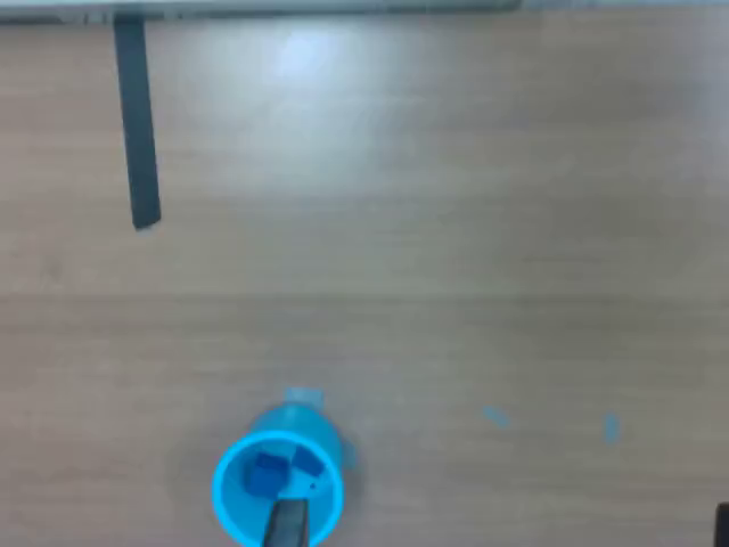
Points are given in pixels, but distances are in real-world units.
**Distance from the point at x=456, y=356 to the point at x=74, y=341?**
0.317 m

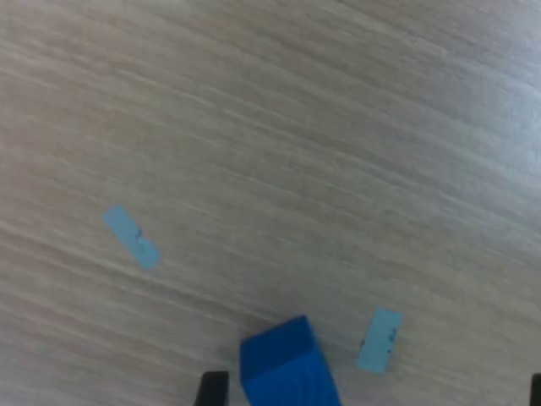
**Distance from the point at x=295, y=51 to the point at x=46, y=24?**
0.075 m

